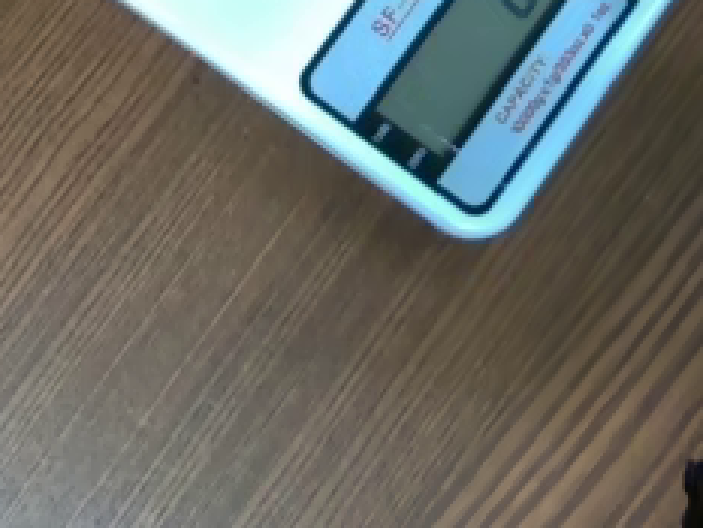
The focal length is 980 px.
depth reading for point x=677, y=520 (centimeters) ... 25.2
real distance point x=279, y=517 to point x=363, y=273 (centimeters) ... 6.5
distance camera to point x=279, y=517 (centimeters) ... 25.3
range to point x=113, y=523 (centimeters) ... 25.3
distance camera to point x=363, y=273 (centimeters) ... 25.5
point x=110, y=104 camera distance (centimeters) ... 25.8
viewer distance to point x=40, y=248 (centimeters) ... 25.6
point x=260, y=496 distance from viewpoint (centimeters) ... 25.3
